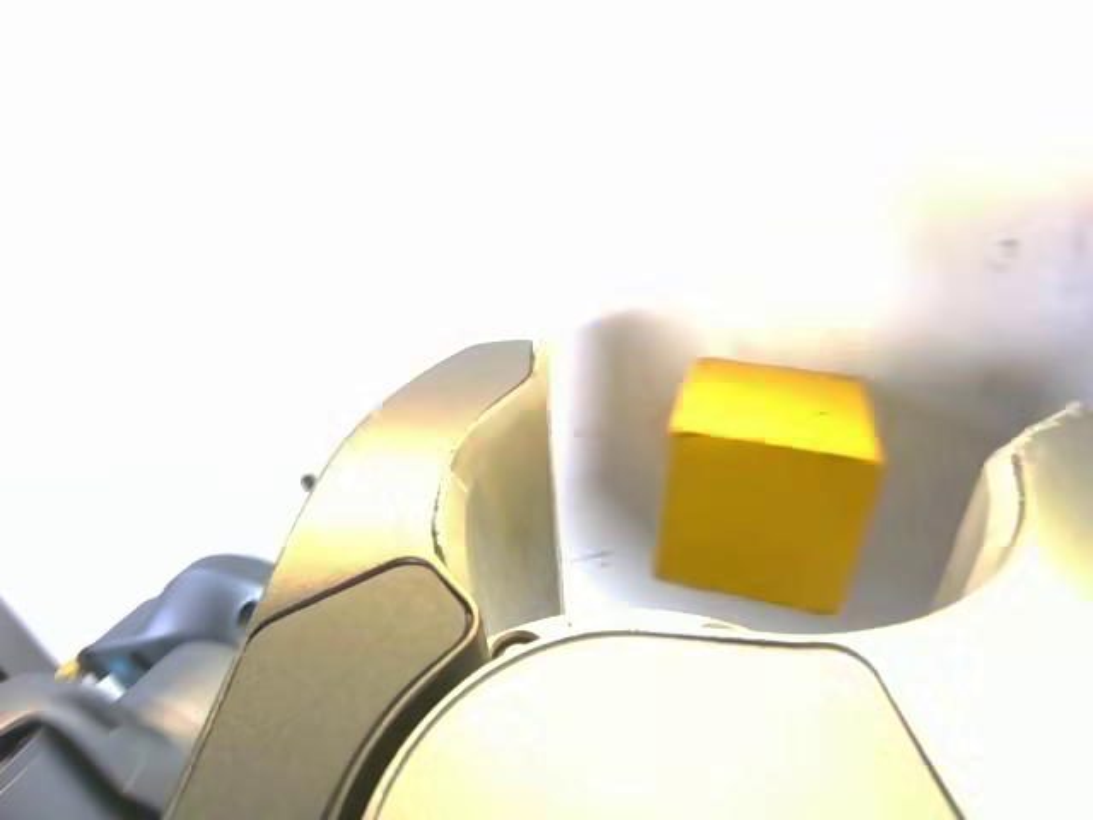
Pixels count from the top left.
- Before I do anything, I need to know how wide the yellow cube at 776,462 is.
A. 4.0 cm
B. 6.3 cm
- A
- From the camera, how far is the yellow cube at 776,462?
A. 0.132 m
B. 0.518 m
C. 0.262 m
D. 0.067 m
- A
